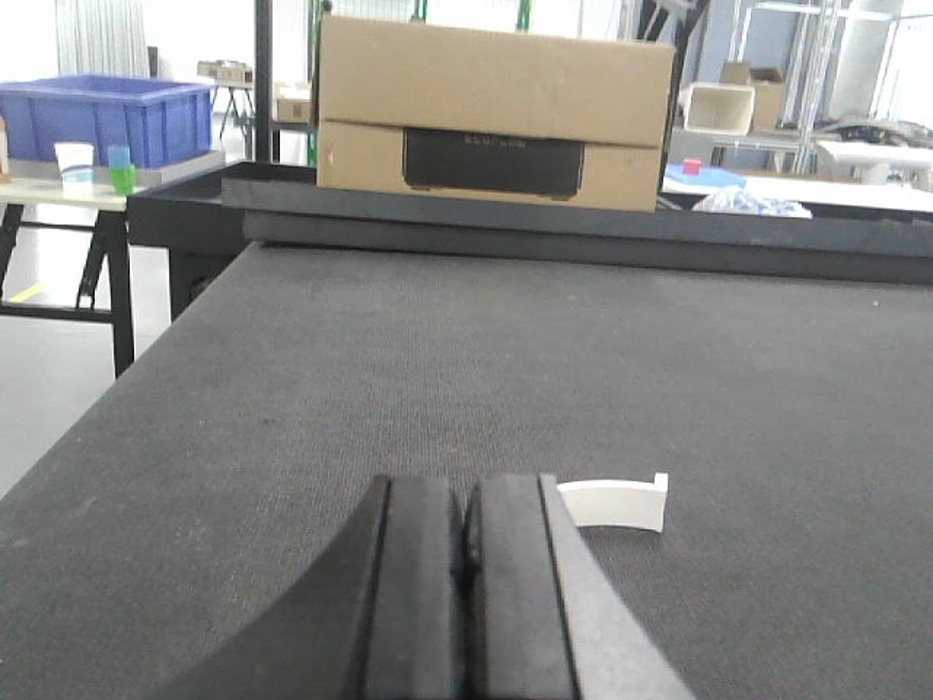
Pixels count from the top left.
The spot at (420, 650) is 18cm above the tabletop.
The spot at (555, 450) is 0cm above the tabletop.
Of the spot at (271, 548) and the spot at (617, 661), the spot at (271, 548) is lower.
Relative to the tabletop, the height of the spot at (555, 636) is 18cm.
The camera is 24cm above the tabletop.
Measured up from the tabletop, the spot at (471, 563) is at 18cm.
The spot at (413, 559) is 18cm above the tabletop.
